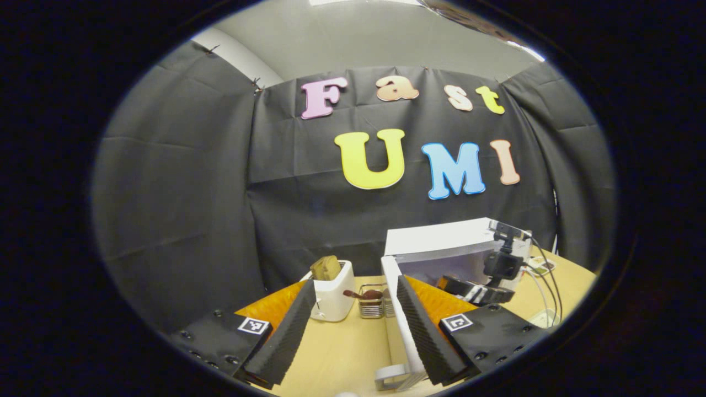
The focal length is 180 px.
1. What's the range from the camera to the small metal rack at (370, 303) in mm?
Looks like 447mm.
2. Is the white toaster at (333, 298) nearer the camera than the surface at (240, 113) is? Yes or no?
Yes.
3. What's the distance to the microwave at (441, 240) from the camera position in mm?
Depth: 445mm.
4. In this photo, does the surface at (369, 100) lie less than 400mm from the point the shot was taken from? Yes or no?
No.
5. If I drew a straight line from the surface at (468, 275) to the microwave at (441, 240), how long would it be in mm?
Close to 146mm.
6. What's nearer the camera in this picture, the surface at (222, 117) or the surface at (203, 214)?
Closer: the surface at (203, 214)
